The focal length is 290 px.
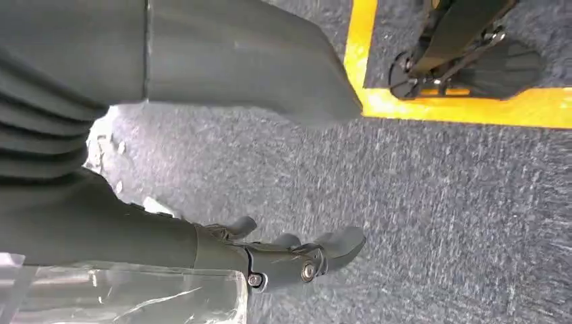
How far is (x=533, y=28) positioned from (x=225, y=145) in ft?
2.587

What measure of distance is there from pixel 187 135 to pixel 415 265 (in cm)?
87.3

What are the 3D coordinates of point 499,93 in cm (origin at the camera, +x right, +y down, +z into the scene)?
(35.8, -11.9, 48.6)

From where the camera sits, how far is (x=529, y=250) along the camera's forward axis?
46.4cm

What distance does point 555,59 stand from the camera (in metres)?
0.456

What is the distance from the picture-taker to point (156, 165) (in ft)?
4.072

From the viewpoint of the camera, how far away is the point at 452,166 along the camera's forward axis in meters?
0.541

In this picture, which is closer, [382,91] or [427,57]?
[427,57]

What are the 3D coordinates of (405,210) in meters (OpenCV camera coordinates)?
(0.242, 0.095, 0.591)

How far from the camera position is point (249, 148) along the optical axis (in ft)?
2.905

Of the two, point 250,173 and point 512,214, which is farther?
point 250,173

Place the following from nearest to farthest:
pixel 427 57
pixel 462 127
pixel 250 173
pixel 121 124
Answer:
pixel 427 57 < pixel 462 127 < pixel 250 173 < pixel 121 124

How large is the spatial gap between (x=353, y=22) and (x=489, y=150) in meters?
0.409

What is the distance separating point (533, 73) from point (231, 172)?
76.4cm

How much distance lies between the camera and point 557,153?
44.9 centimetres

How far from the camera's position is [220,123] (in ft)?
3.206

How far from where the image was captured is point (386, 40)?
634mm

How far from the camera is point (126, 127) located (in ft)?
4.676

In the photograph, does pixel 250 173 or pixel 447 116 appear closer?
pixel 447 116

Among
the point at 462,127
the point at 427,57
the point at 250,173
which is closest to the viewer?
the point at 427,57

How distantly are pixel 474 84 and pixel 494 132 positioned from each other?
0.090 meters

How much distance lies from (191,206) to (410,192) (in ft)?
2.548

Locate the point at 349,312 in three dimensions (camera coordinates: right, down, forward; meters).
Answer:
(0.142, 0.335, 0.658)
